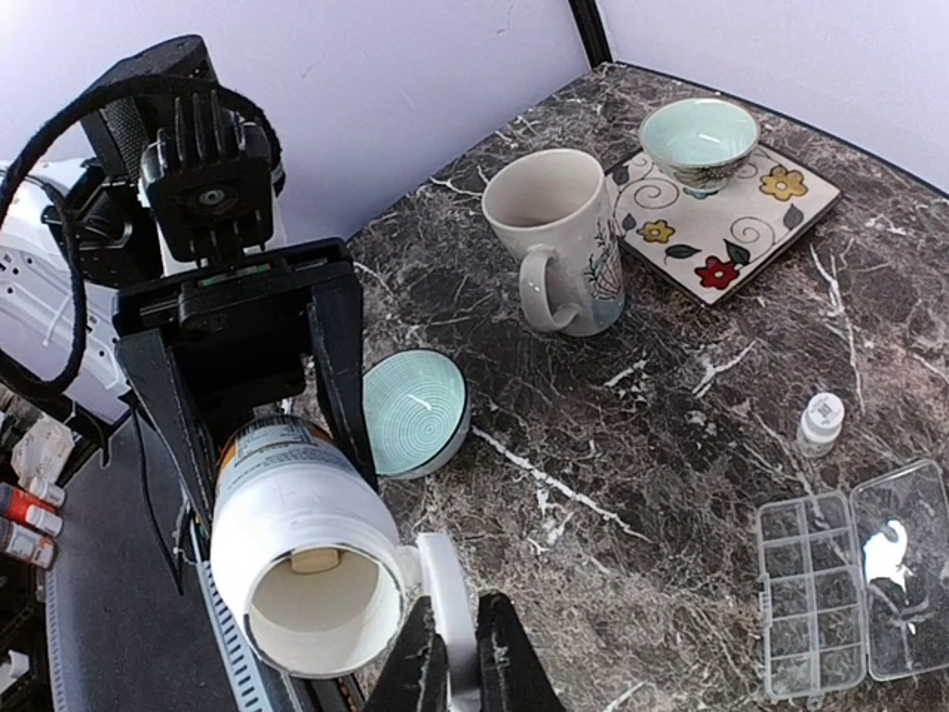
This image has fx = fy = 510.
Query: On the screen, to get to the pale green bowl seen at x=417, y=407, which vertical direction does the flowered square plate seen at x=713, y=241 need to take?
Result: down
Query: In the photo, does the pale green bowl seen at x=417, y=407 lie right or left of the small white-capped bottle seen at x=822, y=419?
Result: left
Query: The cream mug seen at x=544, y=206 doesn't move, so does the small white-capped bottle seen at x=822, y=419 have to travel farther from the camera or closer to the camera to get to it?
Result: farther
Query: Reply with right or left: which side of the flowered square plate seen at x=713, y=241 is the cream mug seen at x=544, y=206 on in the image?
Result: left
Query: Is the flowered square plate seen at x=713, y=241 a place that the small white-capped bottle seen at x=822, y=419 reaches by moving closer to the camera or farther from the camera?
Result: farther
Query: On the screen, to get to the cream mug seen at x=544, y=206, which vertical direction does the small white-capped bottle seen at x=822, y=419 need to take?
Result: up
